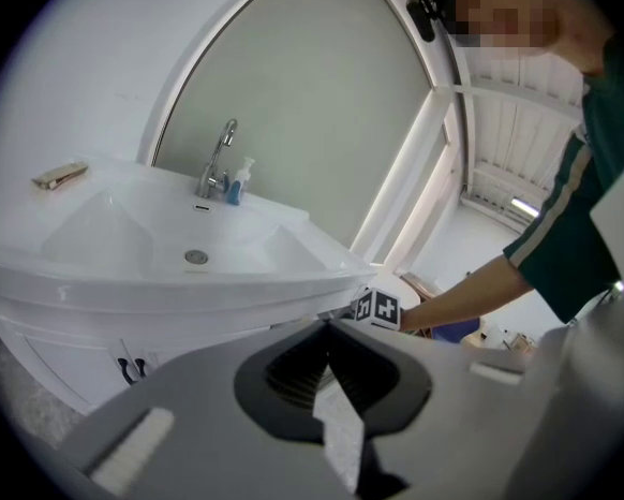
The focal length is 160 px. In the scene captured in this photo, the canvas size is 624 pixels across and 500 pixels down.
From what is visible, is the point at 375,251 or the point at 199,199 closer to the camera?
the point at 199,199

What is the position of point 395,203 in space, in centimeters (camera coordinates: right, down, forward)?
(73.4, -41.2, 128.8)

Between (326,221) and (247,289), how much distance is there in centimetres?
100.9

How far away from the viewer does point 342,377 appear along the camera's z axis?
0.09 m

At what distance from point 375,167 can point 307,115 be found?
2.404 feet

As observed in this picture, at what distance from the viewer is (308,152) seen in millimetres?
807

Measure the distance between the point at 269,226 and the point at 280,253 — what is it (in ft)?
0.41

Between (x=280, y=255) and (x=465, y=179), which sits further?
(x=465, y=179)

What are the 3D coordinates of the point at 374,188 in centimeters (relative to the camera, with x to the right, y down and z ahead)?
(54.7, -54.1, 129.4)

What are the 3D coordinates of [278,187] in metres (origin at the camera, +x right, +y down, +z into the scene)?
(-0.184, -0.337, 0.826)

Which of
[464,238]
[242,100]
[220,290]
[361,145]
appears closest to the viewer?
[220,290]

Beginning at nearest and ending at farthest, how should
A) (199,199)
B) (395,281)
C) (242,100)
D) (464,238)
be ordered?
(199,199)
(242,100)
(395,281)
(464,238)

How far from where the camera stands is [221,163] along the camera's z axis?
0.61 metres

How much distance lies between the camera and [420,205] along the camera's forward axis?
6.449ft

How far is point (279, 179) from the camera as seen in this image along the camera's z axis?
0.81 m

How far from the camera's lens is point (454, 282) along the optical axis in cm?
296.7

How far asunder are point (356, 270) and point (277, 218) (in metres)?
0.42

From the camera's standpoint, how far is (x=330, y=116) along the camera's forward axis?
74.1 centimetres

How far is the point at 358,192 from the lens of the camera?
120.8 cm

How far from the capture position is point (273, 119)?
24.30 inches

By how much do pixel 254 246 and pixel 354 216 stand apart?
3.198 ft

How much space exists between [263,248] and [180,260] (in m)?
0.30
